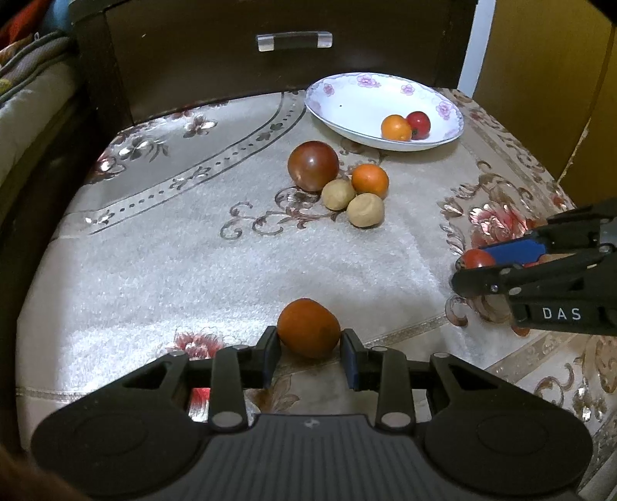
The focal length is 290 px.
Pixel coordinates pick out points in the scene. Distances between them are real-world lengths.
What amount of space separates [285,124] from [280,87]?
0.082 metres

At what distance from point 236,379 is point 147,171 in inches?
10.47

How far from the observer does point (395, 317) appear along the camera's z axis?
17.8 cm

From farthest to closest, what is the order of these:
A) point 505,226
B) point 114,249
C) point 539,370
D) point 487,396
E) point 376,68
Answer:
point 376,68
point 505,226
point 114,249
point 539,370
point 487,396

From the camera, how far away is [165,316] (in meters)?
0.172

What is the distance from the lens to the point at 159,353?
0.514 ft

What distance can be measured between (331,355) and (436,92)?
34.3 centimetres

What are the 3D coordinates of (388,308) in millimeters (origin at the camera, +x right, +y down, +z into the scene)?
(50, 27, 182)

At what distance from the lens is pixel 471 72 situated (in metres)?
0.698

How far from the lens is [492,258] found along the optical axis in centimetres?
17.4

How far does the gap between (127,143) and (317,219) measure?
269mm

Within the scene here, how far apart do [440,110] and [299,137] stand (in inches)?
7.19

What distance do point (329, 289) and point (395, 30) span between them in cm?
36.2

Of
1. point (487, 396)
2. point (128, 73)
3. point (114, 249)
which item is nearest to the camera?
point (487, 396)

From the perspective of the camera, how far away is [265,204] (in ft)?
0.755

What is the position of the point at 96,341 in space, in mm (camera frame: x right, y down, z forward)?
(-148, 51, 154)

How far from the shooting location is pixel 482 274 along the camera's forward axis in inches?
6.04

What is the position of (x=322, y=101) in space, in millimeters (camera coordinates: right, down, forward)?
(13, -195, 299)

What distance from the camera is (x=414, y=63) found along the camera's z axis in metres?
0.325

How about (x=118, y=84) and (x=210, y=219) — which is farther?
(x=118, y=84)

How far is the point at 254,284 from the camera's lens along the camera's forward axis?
0.622 feet

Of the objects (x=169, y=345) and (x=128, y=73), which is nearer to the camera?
(x=169, y=345)

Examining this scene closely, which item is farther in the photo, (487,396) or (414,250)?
(414,250)
